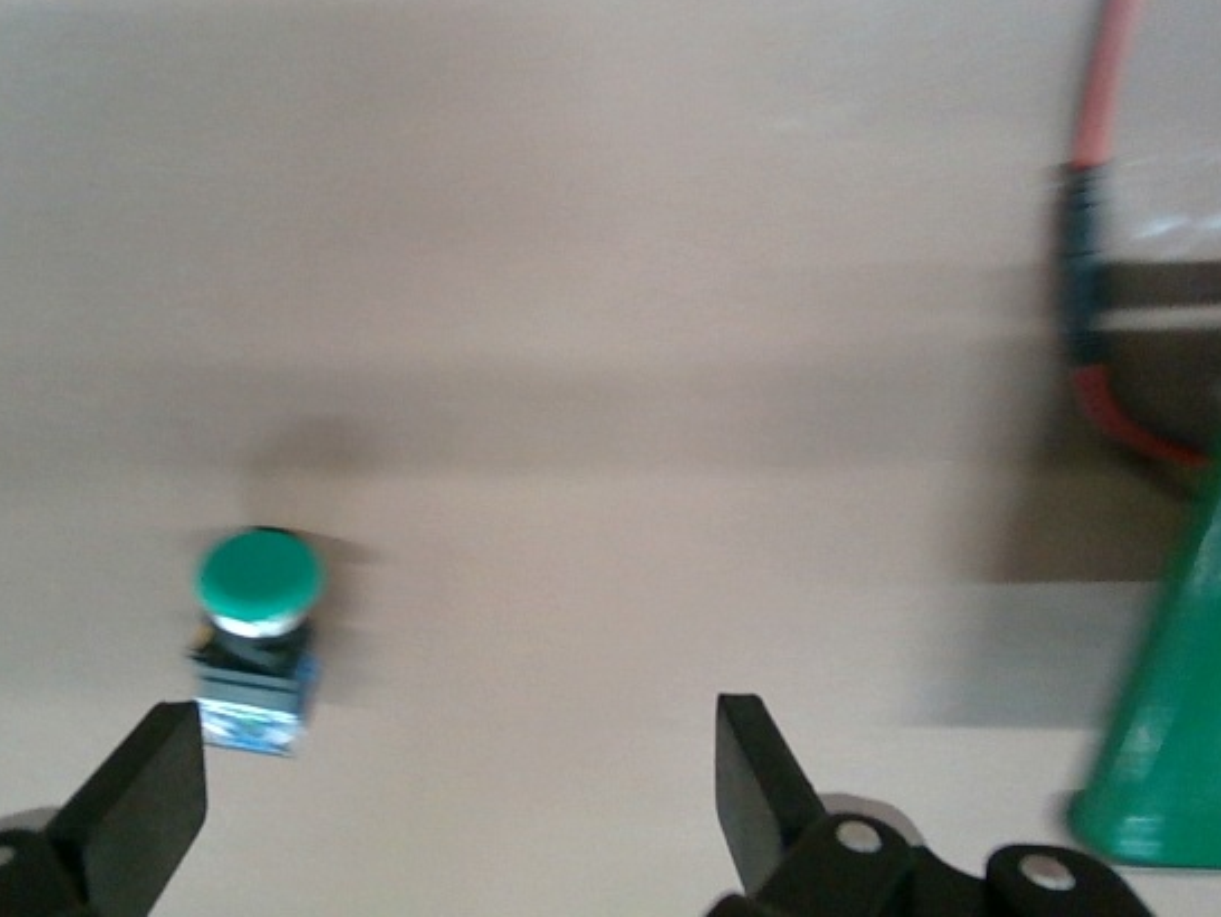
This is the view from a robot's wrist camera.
- Judging by the image, how wide do you think the green button located at (260, 575) is?
- 39 mm
